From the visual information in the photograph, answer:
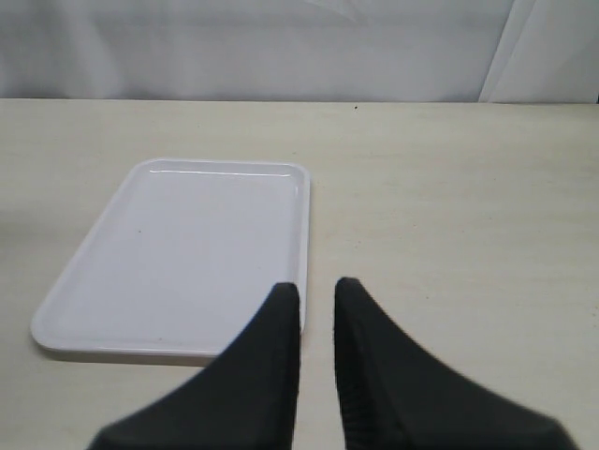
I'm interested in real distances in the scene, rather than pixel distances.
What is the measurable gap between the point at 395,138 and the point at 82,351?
44.9 cm

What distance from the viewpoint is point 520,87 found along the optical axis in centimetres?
68.7

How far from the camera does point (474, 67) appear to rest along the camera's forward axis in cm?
67.4

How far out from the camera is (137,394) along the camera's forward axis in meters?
0.30

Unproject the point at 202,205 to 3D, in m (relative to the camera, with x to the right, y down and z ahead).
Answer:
(-0.100, -0.002, 0.478)

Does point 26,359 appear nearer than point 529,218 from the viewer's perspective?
Yes

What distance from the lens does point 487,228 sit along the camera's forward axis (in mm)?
455

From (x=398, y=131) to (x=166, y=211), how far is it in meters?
0.34

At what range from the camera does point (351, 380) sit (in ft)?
0.30

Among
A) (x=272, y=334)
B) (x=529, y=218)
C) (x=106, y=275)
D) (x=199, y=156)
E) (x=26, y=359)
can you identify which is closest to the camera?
(x=272, y=334)

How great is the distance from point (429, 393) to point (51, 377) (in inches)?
12.55

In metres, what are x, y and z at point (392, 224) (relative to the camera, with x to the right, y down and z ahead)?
(0.093, 0.017, 0.456)

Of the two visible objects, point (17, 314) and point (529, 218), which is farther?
point (529, 218)

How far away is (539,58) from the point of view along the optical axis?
0.66 meters

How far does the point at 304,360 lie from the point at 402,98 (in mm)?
498

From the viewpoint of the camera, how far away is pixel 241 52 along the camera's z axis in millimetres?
673

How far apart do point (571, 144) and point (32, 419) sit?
0.65 metres

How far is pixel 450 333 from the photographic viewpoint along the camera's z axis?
348 millimetres

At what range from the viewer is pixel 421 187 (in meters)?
0.52

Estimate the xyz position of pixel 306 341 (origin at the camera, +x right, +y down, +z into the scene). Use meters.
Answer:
(0.005, 0.098, 0.340)

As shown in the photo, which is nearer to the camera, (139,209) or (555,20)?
(139,209)

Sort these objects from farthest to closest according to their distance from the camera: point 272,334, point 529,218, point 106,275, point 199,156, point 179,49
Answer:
point 179,49, point 199,156, point 529,218, point 106,275, point 272,334

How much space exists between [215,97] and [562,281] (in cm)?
52.9
